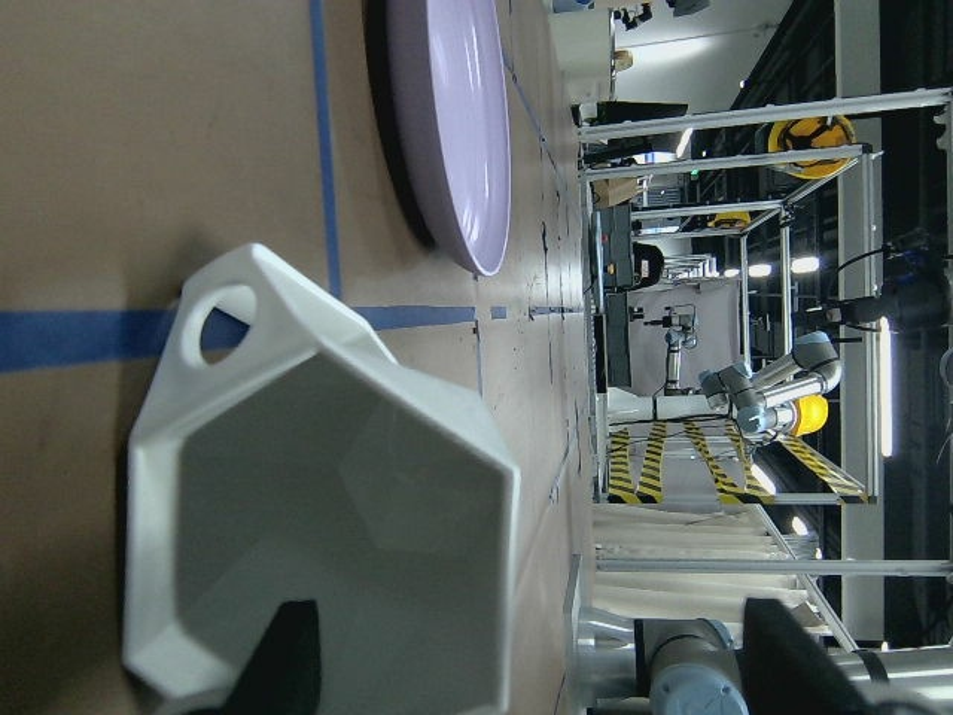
(1) how much further forward from the fingertips to the plate at (448, 81)
(in centimetres)
Solution: Around 26 centimetres
(2) For the tool to point directly at the plate at (448, 81), does it move up or down in the camera picture?
Solution: Up
(3) Is the plate at (448, 81) leftwards compared to the claw? Write 1 for yes and 0 for no.
Solution: 1
